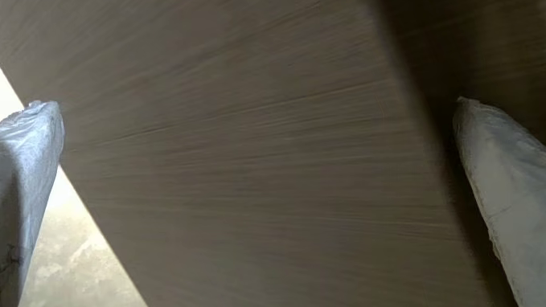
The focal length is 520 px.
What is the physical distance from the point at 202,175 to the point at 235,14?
0.235 feet

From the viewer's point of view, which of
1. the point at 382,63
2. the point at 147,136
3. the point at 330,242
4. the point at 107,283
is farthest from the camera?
the point at 107,283

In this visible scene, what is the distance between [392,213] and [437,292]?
26 mm

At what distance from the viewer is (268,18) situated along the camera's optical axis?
0.139 metres

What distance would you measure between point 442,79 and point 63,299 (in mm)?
483

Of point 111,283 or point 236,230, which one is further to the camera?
point 111,283

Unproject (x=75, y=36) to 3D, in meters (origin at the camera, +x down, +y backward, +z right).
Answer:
(-0.048, -0.204, -0.081)

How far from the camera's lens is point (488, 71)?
124mm

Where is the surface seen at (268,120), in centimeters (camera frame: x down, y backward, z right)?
(-1.0, -15.6, -0.2)

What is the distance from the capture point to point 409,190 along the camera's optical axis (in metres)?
0.136

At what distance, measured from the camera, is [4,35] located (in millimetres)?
257

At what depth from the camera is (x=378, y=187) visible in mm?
142

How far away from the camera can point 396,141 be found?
0.132 metres

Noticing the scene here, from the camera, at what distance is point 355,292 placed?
0.557ft

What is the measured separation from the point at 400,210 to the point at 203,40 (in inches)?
2.98

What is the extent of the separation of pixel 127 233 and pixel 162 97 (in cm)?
12.7

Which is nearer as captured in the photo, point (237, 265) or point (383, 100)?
point (383, 100)

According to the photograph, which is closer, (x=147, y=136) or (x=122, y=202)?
(x=147, y=136)

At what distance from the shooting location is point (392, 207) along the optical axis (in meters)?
0.142

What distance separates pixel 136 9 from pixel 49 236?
0.401 metres

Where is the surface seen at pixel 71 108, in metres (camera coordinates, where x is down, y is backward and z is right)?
(-0.022, -0.245, -0.099)

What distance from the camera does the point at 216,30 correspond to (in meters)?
0.150

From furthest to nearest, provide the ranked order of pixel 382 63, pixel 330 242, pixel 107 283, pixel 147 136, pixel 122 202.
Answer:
pixel 107 283 > pixel 122 202 > pixel 147 136 > pixel 330 242 > pixel 382 63
